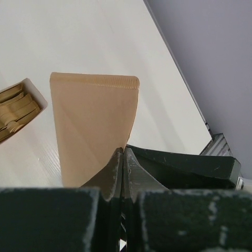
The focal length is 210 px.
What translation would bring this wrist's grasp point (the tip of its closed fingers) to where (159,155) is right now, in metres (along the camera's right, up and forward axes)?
(0.032, -0.008, 0.034)

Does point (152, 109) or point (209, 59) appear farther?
point (209, 59)

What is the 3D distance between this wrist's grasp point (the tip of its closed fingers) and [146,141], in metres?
0.47

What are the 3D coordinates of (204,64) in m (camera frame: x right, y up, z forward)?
(0.303, 0.238, 0.791)

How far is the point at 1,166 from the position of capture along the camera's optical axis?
37.9cm

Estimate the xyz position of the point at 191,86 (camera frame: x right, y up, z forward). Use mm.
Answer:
(278, 167, 864)

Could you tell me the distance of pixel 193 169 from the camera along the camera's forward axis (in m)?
0.17

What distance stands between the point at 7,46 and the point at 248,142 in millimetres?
867

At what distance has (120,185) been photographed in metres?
0.09

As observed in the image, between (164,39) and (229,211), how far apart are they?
85.0 cm

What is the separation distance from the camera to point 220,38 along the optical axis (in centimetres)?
71.5

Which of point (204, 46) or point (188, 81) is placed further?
point (188, 81)

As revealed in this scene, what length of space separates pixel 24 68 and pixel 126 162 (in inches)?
16.72

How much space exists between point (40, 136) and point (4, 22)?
0.852 ft

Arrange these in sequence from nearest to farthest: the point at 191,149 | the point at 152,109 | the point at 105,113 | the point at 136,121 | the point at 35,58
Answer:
the point at 105,113, the point at 35,58, the point at 136,121, the point at 152,109, the point at 191,149

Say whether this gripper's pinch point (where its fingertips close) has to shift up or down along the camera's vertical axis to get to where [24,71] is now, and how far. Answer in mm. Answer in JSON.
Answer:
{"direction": "up", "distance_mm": 137}

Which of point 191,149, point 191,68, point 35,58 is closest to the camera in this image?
point 35,58

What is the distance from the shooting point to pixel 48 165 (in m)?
0.43

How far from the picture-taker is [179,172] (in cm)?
17.0

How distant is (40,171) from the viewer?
0.42 meters

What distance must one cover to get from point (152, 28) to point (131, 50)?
168mm

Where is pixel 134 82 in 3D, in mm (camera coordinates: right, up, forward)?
(6, 31, 147)

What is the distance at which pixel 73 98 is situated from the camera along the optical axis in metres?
0.18

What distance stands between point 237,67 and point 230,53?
0.06 m

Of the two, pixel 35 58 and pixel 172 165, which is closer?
pixel 172 165

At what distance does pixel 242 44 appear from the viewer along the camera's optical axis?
0.68 metres

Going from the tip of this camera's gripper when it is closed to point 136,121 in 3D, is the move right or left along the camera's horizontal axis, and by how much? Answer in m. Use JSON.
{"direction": "right", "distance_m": 0.032}
